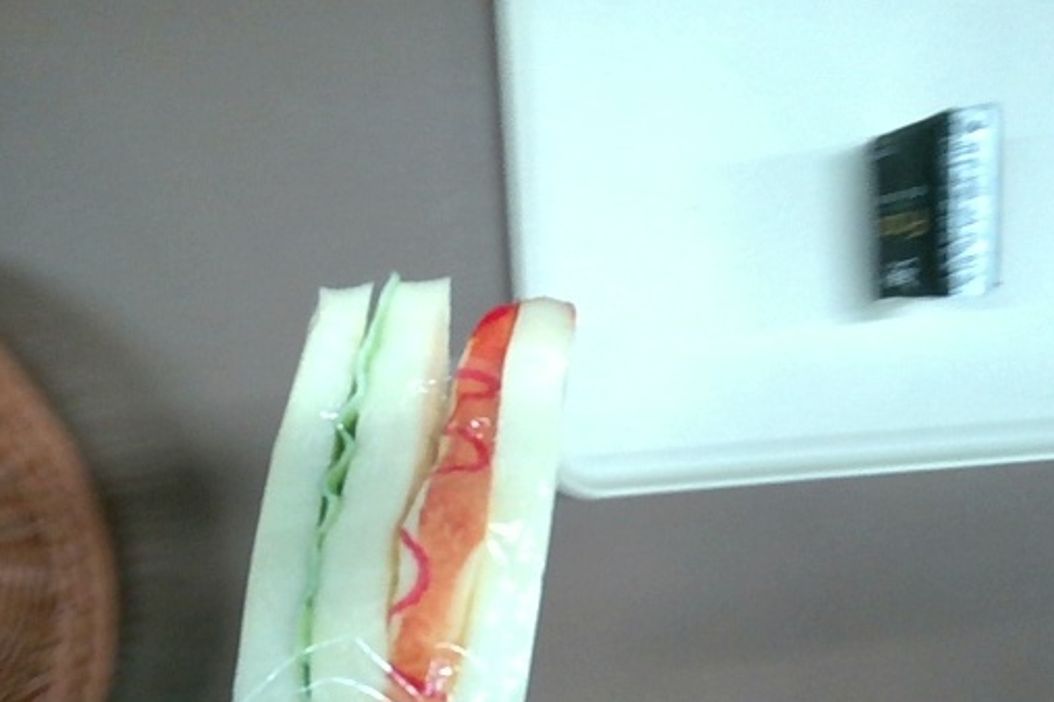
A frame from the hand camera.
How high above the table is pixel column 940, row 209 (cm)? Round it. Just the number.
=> 6
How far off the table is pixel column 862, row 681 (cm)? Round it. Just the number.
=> 0
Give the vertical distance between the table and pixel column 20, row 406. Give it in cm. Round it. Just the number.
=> 5
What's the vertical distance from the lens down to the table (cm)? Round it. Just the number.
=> 38
